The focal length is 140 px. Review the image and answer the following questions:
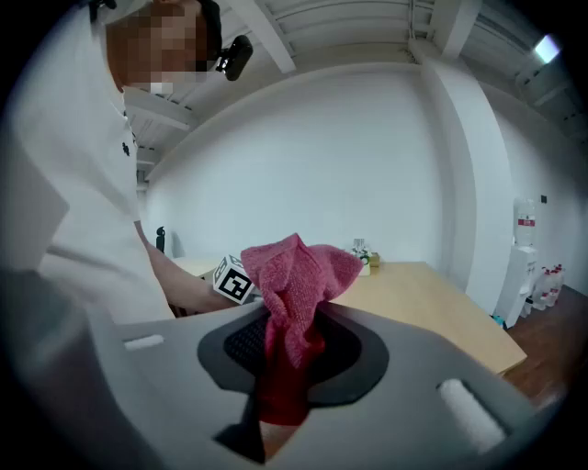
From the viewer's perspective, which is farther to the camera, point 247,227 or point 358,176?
point 247,227

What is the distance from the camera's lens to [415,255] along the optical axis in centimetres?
90.3

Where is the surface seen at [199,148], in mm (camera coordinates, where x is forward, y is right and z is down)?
(1598, -1387, -1241)

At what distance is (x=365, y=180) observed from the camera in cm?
98.5

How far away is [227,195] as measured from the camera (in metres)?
1.49

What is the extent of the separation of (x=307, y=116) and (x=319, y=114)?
0.11m

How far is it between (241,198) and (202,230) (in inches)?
32.87

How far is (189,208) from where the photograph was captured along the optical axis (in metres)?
1.79

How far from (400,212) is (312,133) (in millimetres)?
987

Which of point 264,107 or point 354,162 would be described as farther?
point 264,107

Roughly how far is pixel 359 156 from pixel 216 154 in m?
1.65

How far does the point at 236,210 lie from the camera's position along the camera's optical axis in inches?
57.39

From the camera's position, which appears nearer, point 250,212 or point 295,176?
point 295,176

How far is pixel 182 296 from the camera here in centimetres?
26.2

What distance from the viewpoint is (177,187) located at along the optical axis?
188.4cm

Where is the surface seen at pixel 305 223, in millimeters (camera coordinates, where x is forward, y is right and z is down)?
(1202, 88, -87)

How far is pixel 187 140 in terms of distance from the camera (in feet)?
5.60

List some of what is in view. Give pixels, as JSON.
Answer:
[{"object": "cloth", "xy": [299, 285]}]
